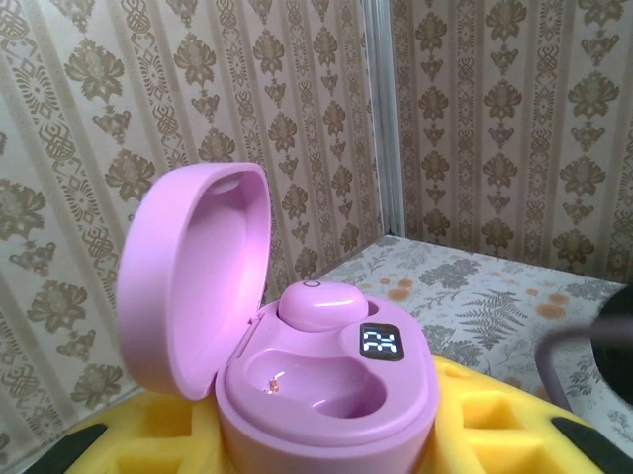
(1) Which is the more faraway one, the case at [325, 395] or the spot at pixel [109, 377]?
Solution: spot at pixel [109, 377]
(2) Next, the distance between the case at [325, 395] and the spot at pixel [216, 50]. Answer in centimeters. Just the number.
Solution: 62.8
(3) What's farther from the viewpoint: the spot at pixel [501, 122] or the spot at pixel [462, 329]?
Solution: spot at pixel [501, 122]
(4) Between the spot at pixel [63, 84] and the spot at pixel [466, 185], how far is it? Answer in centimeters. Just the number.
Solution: 72.3
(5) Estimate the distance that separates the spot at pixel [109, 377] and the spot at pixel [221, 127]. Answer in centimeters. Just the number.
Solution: 41.6
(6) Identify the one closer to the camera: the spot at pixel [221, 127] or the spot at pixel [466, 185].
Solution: spot at pixel [221, 127]
